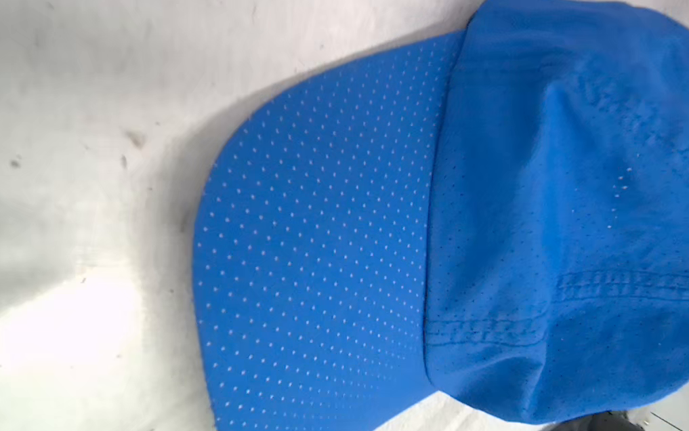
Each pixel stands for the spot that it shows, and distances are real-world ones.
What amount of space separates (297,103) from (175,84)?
0.127ft

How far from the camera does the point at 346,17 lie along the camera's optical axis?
6.13 inches

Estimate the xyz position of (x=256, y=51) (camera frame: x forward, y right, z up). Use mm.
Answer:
(139, -27, 48)

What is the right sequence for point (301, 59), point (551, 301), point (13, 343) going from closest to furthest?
point (13, 343), point (301, 59), point (551, 301)

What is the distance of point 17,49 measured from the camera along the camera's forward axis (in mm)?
101

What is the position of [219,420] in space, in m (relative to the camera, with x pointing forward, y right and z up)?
(0.153, -0.042, -0.063)

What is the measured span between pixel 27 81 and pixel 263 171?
65 millimetres

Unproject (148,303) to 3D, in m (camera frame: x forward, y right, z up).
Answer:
(0.142, -0.061, -0.026)

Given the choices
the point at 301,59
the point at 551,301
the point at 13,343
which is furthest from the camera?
the point at 551,301

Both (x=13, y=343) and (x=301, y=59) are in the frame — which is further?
(x=301, y=59)

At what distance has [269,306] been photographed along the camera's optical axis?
0.153 m

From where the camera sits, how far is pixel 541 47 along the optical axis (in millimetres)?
165

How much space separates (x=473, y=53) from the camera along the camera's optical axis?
17.6 cm

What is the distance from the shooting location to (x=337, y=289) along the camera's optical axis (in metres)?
0.167

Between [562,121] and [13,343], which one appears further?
[562,121]

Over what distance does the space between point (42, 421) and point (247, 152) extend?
94 mm

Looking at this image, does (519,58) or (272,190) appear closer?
(272,190)

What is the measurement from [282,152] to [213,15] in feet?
0.141

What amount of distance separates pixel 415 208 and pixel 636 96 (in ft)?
0.274

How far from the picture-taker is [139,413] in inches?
6.02

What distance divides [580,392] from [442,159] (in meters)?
0.106

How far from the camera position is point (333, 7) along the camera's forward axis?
15.1 cm

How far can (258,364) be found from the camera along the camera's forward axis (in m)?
0.156
